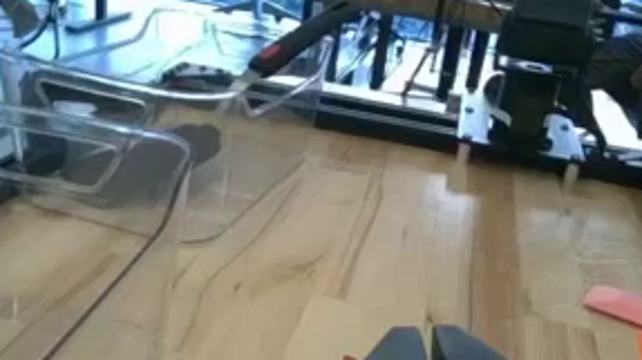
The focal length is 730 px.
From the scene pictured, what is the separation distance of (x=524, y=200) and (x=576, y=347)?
23.2cm

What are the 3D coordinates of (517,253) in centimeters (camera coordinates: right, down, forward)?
(14.8, 5.6, 53.6)

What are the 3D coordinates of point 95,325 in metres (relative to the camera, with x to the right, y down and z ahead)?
(-0.120, 0.078, 0.390)

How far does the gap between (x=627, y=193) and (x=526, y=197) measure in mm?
122

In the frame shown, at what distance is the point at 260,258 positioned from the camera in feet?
1.58

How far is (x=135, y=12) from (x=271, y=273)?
177.46 inches

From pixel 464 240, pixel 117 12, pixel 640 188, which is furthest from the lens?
pixel 117 12

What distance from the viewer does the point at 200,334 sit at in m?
0.39

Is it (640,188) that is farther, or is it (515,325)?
(640,188)

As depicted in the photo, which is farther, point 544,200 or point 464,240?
point 544,200

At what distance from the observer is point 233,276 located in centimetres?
45.6

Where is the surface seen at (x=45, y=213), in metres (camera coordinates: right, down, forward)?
(-0.188, 0.024, 0.506)

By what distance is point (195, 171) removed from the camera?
59.2 centimetres

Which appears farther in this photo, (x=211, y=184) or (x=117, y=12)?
(x=117, y=12)

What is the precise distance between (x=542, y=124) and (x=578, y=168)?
0.06m

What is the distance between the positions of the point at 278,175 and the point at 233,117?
0.06 m

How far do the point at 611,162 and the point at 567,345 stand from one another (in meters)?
0.34

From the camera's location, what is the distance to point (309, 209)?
1.860 ft

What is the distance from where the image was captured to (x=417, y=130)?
0.74 meters

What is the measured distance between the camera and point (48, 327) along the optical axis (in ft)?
1.26

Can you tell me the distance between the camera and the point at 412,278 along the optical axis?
0.48 meters

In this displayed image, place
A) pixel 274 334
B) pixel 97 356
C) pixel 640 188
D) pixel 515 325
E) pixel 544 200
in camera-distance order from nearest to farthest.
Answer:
1. pixel 97 356
2. pixel 274 334
3. pixel 515 325
4. pixel 544 200
5. pixel 640 188

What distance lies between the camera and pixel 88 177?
0.55 metres
